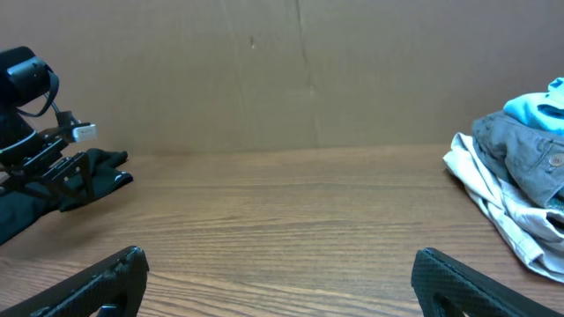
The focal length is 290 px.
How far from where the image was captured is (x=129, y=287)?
8.4 cm

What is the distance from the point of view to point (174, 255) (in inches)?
15.48

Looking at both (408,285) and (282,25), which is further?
(282,25)

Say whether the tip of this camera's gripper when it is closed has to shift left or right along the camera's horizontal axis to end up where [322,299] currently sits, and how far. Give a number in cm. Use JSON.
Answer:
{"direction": "right", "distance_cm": 4.5}

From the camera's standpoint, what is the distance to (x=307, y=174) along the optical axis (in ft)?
1.771

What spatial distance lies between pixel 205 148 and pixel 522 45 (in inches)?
25.84

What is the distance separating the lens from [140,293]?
3.64 inches

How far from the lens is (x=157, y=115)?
2.309ft

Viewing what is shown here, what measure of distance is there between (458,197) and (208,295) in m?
0.362

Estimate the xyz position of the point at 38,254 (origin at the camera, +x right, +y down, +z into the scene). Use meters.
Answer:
(-0.379, 0.153, 0.445)

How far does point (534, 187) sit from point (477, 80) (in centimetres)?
28.7

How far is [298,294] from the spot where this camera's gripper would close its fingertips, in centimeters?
23.9

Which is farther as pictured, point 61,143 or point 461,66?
point 461,66

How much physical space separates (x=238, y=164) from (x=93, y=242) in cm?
30.2

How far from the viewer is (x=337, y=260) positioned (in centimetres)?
34.0

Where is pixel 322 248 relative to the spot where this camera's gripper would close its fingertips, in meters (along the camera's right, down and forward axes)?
(0.054, 0.081, 0.266)

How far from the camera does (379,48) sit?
518mm

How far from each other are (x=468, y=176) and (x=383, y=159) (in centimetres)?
16.4

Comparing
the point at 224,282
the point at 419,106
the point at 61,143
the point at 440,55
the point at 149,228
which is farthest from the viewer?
the point at 419,106

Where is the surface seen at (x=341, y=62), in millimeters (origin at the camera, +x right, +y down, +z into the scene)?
(118, -182, 544)

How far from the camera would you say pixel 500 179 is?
36.2cm

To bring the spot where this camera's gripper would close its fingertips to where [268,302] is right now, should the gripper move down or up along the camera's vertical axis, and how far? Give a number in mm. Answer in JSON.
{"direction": "down", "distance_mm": 119}

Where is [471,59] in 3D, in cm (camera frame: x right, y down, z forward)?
(33.3, -17.0, 49.2)

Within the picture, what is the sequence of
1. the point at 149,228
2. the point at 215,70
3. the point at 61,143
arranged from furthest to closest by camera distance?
the point at 215,70, the point at 149,228, the point at 61,143

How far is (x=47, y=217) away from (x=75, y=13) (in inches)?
17.23

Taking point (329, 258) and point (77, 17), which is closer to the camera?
point (329, 258)

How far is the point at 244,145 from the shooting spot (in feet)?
2.250
